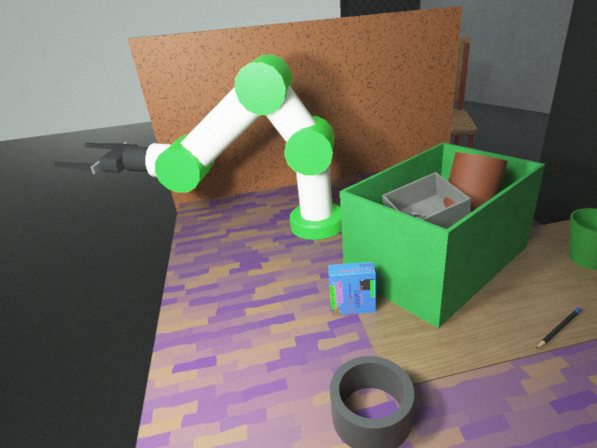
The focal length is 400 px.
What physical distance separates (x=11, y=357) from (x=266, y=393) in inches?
58.91

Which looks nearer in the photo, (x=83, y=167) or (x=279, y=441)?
(x=279, y=441)

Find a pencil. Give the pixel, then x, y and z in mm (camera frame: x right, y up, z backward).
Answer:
[559,327], at (379, -150, -556)

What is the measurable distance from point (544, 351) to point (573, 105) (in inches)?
34.60

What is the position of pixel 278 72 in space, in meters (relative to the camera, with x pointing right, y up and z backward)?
(-0.034, 0.266, -0.696)

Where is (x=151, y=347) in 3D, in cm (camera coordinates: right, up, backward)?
(-55.2, -46.7, -152.0)

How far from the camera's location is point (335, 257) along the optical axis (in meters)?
0.786

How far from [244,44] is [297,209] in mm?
403

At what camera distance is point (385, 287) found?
2.133 feet

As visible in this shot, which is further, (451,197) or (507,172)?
(507,172)

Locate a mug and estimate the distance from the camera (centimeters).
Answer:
(476, 177), 63.1 centimeters

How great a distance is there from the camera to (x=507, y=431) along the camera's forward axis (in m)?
0.445

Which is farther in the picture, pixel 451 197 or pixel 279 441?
pixel 451 197

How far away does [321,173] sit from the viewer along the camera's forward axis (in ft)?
2.629

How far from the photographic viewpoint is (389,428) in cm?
42.1

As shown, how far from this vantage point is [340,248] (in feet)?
2.658

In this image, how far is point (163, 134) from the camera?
3.244 ft

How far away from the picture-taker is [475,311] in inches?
24.07

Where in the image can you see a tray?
(430,201)

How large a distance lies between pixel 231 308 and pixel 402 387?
328 millimetres

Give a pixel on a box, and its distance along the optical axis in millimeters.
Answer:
(353, 287), 610 millimeters
